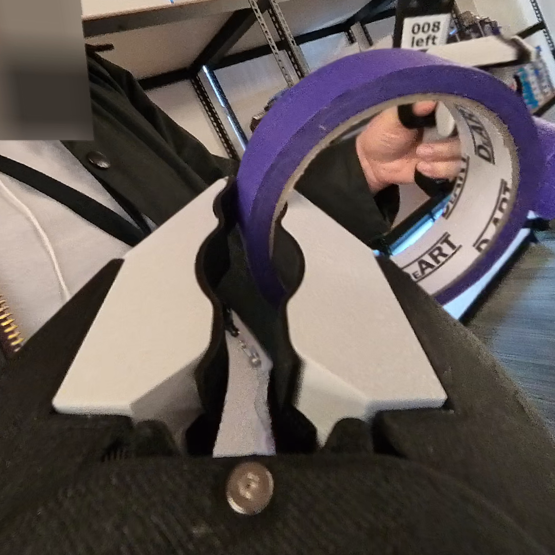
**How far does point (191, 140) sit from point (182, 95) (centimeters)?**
roughly 166.0 cm

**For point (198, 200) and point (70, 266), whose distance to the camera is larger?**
Looks like point (70, 266).

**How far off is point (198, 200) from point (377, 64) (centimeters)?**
It's about 6.2 cm.

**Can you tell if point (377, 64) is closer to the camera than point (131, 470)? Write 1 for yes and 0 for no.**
0

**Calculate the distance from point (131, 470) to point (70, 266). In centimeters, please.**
Around 23.3 cm, point to point.

